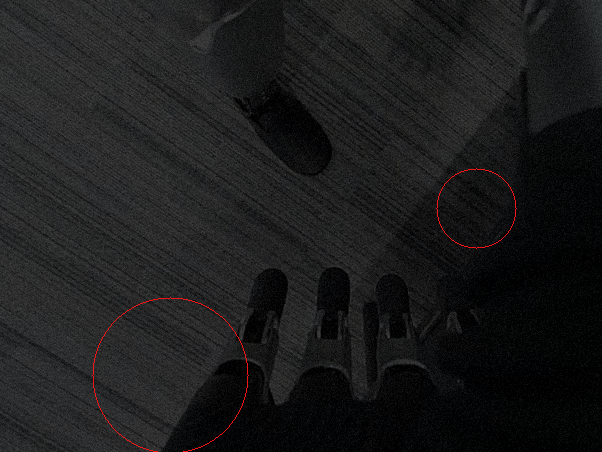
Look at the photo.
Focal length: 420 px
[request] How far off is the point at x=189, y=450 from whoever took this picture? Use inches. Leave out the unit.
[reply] 3
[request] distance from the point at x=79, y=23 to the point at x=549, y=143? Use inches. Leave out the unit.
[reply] 25
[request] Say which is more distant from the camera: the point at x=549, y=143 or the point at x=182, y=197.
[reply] point at x=182, y=197
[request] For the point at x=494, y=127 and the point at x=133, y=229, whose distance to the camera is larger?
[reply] point at x=133, y=229
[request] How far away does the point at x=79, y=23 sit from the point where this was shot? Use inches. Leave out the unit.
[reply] 22
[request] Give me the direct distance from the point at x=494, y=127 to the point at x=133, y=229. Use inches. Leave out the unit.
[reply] 20
